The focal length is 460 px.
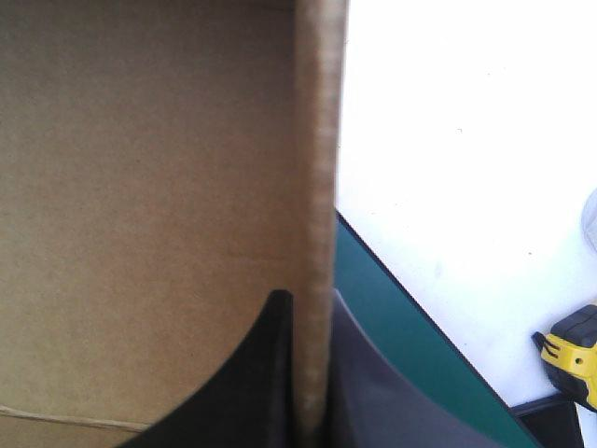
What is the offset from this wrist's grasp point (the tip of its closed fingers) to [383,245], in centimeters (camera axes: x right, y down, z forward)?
(5.1, -0.6, 15.6)

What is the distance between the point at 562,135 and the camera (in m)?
0.277

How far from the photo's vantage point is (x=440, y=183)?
276mm

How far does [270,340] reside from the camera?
0.092 meters

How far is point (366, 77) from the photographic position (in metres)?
0.266

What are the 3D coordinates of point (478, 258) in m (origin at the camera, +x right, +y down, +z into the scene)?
(0.111, 0.034, 0.284)

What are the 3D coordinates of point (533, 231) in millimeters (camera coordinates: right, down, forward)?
(144, 17, 284)

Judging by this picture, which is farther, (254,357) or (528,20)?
(528,20)

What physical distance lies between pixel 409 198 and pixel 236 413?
22.5 centimetres

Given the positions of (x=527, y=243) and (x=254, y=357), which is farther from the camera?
(x=527, y=243)

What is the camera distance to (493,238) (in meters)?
0.283

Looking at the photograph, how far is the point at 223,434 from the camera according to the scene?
61mm

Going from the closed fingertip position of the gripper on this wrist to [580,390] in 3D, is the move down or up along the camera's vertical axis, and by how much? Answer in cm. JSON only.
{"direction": "down", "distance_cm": 8.4}

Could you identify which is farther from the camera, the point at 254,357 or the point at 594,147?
the point at 594,147

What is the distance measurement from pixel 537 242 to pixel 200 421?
0.896ft

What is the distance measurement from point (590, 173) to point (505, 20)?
0.105 meters

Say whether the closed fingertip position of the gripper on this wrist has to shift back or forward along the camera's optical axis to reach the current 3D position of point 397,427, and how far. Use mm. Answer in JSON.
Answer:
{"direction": "back", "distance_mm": 59}

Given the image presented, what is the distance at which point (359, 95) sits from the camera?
26.7cm

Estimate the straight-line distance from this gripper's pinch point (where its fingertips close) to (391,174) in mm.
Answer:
168

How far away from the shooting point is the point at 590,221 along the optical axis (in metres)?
0.284

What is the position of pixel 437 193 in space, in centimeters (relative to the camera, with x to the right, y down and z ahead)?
(8.4, -0.5, 27.7)

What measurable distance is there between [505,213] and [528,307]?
0.063m

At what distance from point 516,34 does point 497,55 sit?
0.053 ft

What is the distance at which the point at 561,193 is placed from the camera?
0.281 metres
